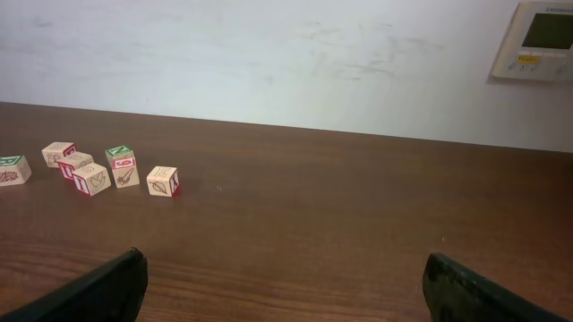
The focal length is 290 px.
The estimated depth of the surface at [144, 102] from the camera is 638 mm.
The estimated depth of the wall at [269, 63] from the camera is 577 mm.
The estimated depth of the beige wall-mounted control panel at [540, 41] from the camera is 512 mm.
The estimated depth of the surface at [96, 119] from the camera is 609 mm.
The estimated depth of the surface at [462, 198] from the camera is 440 mm.
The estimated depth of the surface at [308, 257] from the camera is 320 mm.
